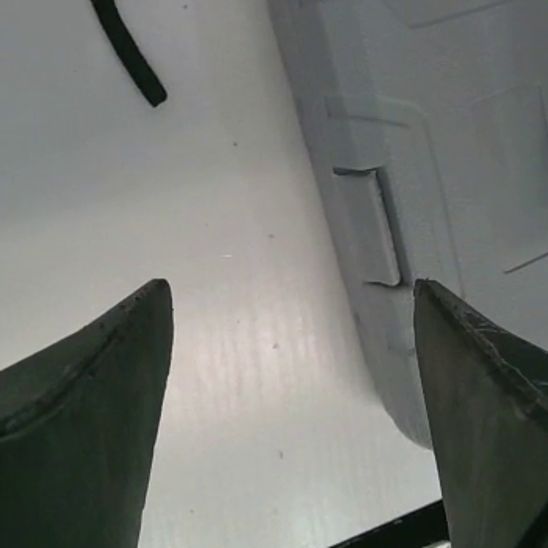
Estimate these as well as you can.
[request] Which way should the black strap located at 102,2 slide to get closer to the centre of the photo, right or left? Answer in JSON.
[reply] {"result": "right"}
[request] Suppose you stand behind the camera facing the same way. Which shoulder, right or left, is the black strap located at 102,2 closer to? Answer in JSON.
[reply] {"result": "left"}
